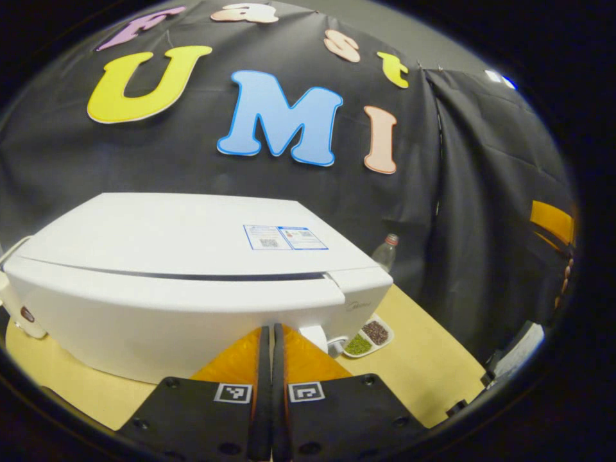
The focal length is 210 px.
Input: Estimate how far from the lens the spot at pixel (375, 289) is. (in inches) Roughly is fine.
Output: approx. 7 inches
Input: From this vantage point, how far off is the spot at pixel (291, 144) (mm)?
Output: approx. 546 millimeters
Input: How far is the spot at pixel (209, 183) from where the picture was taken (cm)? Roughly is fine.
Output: approx. 46 centimeters
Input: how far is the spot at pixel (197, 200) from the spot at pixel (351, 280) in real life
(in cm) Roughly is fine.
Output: approx. 27 centimeters
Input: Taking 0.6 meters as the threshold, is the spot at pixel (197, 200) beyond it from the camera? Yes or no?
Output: no
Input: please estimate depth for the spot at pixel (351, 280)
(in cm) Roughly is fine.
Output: approx. 18 centimeters
